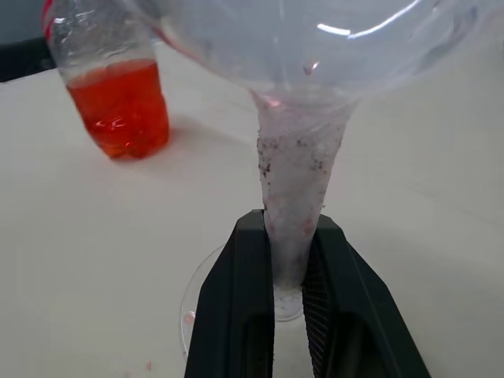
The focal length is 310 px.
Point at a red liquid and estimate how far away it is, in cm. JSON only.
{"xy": [118, 98], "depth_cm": 23.6}
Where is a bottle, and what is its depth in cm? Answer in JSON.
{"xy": [100, 46], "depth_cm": 21.5}
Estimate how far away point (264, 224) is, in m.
0.074
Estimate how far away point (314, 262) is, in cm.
7.5
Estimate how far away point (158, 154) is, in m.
0.278
